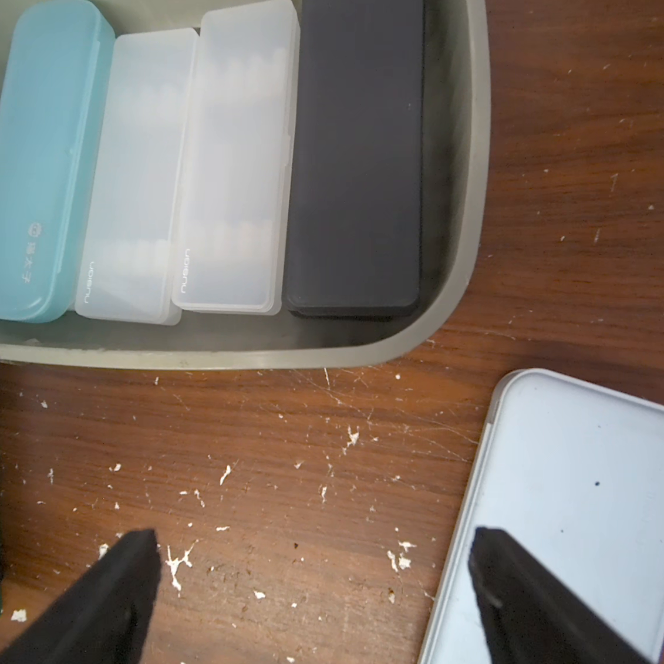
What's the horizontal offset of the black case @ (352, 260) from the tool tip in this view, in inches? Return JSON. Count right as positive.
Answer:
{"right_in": 1.2}
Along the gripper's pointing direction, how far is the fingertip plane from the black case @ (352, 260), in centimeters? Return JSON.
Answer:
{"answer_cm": 14.1}
